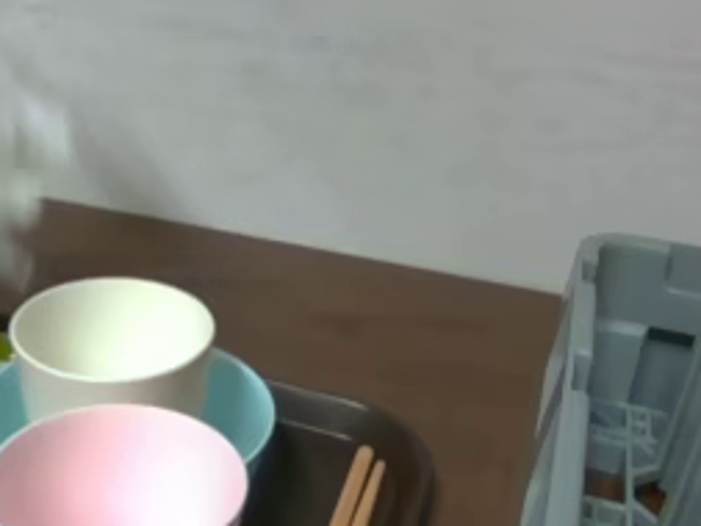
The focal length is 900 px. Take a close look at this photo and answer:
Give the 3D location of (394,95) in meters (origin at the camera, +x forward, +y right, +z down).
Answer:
(0.602, 0.026, -0.107)

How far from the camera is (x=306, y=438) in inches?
16.75

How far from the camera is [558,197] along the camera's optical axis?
23.72 inches

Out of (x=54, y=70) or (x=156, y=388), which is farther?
(x=54, y=70)

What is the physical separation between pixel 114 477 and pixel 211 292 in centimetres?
29.0

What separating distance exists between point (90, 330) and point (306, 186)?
314 mm

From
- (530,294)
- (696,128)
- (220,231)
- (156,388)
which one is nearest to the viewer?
(156,388)

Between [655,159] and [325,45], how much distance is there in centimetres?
21.6

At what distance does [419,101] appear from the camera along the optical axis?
0.600m

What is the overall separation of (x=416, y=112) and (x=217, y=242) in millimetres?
164

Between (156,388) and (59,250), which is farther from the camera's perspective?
(59,250)

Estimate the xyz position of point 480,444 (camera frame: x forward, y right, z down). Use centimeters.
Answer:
(44.5, 6.2, 8.9)

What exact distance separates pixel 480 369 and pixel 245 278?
0.169 m

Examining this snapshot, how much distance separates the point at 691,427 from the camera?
43.5cm

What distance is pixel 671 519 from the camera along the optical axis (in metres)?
0.382

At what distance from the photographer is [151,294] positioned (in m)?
0.348

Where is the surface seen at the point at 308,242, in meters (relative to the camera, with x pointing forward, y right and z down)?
(0.653, -0.032, -0.014)

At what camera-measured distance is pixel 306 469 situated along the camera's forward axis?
402mm

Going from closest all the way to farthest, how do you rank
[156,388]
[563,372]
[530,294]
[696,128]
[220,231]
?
[156,388] → [563,372] → [696,128] → [530,294] → [220,231]

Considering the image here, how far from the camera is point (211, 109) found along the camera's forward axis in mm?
634

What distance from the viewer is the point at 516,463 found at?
1.422 feet

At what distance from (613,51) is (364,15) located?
0.150 meters

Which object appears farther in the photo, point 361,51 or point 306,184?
point 306,184
